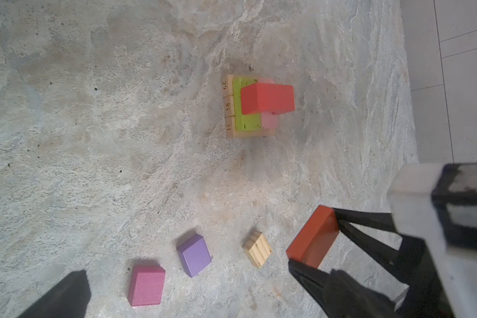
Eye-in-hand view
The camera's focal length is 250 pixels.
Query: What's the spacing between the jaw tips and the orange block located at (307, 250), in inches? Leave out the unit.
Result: 6.9
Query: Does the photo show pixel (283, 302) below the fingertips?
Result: yes
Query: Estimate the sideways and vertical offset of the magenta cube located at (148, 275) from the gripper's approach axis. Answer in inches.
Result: left by 2.2 / down by 5.4
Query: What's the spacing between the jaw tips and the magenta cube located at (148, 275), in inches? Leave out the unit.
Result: 7.2
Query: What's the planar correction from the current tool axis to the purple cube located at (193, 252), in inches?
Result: left by 0.5 / down by 5.6
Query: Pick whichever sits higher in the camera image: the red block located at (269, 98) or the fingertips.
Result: the red block located at (269, 98)
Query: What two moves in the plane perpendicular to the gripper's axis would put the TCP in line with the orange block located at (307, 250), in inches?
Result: right by 3.8 / down by 4.1
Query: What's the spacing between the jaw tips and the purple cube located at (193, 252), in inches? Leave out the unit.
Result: 7.8
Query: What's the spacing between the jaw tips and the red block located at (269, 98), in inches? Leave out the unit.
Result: 9.0
